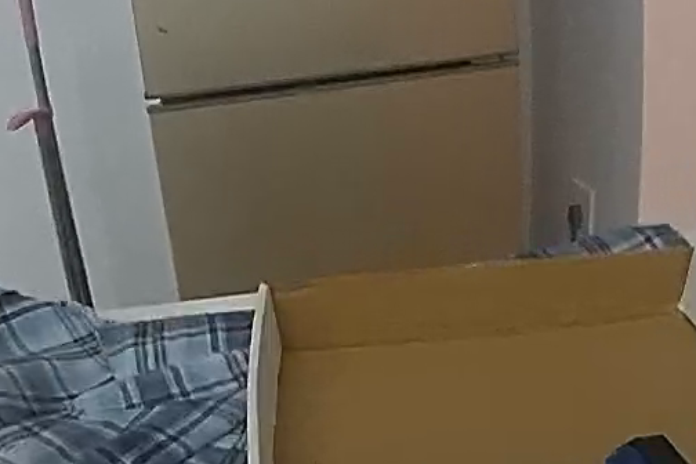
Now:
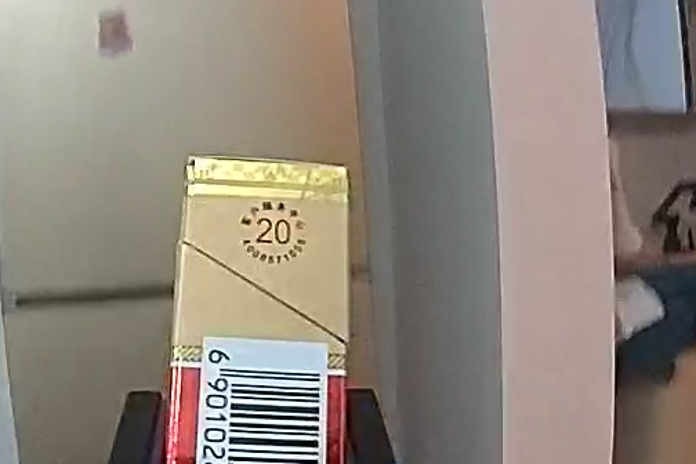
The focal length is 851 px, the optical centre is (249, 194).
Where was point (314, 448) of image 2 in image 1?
moved
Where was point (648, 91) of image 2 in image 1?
out of view
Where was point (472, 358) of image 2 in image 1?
out of view
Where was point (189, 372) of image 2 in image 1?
moved
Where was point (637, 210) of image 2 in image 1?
out of view
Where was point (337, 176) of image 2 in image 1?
moved
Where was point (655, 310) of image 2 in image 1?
out of view
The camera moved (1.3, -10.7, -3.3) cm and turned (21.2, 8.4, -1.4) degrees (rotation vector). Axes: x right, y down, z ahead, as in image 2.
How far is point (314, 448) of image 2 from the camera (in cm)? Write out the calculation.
Match in image 1: it moved, so can't triangulate
Estimated depth ≈ 9.7 cm
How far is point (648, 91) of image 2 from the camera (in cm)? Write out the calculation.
Match in image 1: out of view, so can't triangulate
Estimated depth ≈ 197.6 cm
